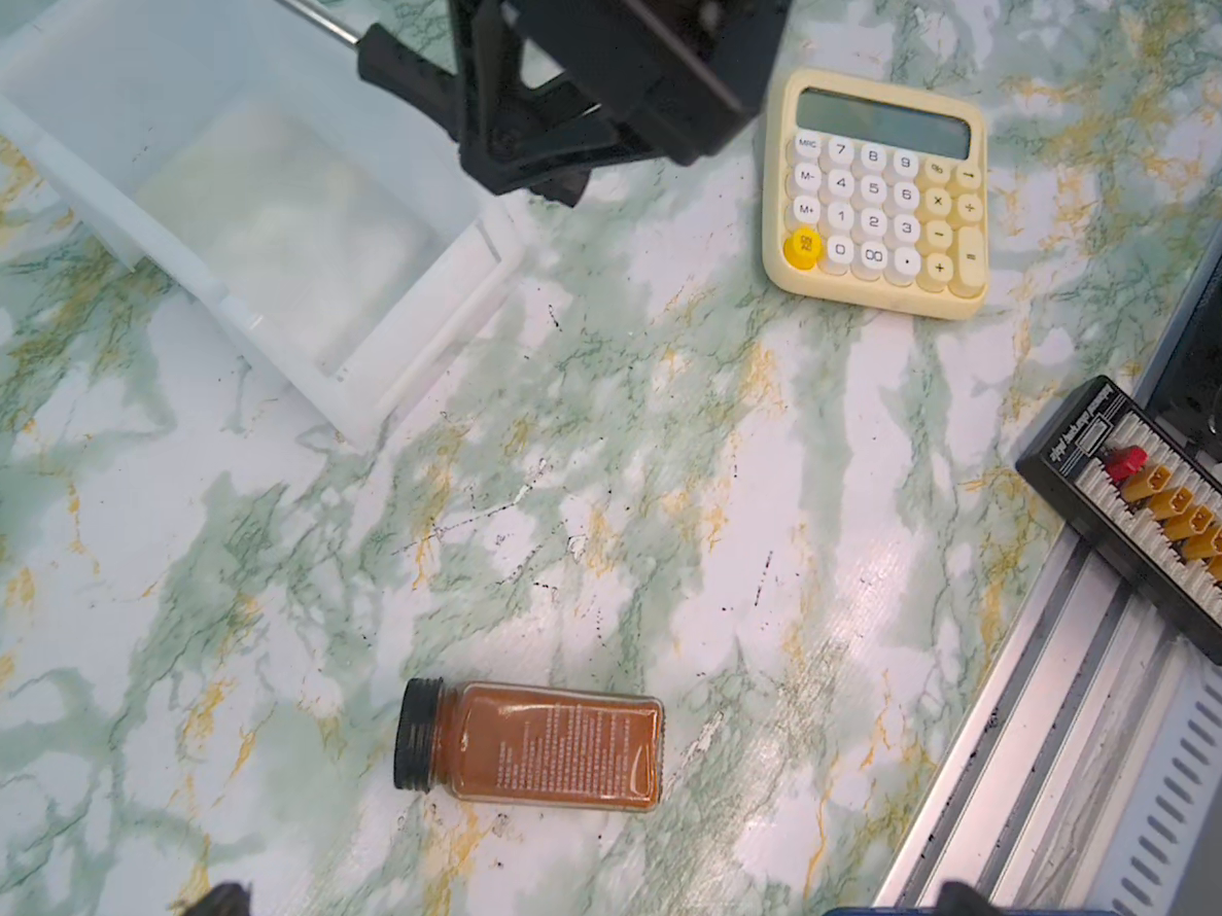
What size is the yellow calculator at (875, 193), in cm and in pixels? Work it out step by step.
Physical size ~ 12.3 cm
Edges: (764, 175), (987, 212)
Size in pixels = sqrt((987 - 764)**2 + (212 - 175)**2) = 226 px
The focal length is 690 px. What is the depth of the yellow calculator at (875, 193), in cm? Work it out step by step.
Distance from the camera = focal length * physical size / size in pixels = 690 * 12.3 / 226 = 37.6 cm
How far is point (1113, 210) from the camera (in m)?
0.42
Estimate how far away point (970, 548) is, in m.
0.36
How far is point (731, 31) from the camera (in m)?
0.13
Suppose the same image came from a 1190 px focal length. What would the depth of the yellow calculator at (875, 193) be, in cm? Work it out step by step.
Distance from the camera = focal length * physical size / size in pixels = 1190 * 12.3 / 226 = 64.8 cm
